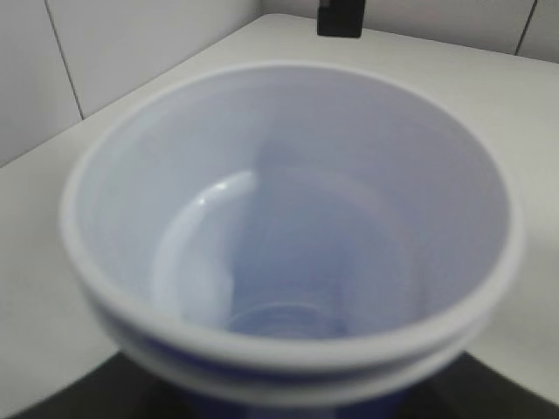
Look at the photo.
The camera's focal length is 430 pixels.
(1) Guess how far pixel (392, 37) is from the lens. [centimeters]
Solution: 61
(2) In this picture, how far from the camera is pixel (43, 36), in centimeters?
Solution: 35
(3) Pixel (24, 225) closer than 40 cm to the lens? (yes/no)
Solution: yes
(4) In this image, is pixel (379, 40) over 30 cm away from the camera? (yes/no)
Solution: yes
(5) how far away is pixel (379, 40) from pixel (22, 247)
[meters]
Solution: 0.51
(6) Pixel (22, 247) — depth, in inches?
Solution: 11
